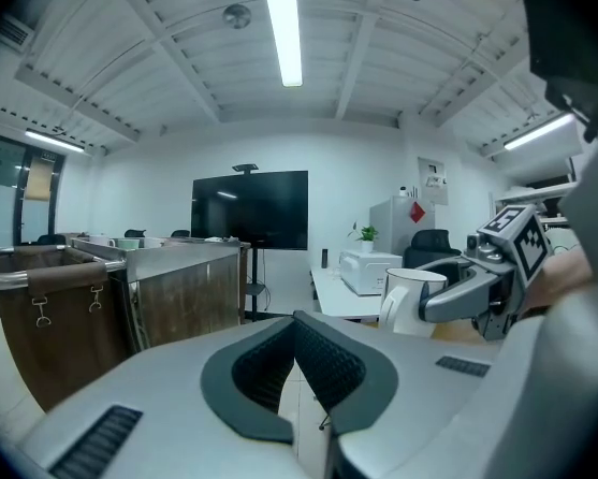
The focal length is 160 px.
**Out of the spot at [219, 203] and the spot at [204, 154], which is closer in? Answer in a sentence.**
That would be the spot at [219, 203].

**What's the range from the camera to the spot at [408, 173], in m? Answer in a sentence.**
It's 1.82 m away.

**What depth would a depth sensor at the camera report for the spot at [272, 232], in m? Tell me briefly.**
Close to 1.41 m.

